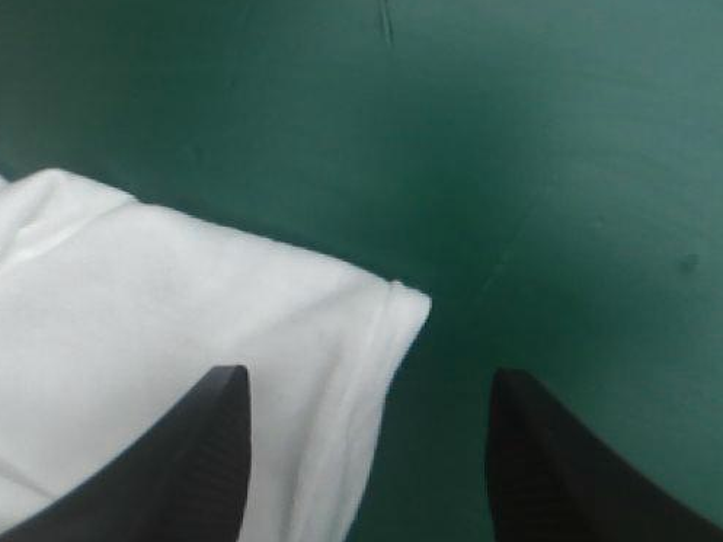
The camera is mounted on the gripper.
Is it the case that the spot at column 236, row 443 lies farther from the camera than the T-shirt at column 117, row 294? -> No
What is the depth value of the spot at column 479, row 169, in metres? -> 0.139 metres
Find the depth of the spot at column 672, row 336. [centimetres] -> 14.0 centimetres
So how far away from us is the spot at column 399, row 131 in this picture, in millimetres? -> 140 millimetres
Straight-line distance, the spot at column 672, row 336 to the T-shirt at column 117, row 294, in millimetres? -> 109 millimetres
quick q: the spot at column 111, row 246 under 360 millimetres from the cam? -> Yes
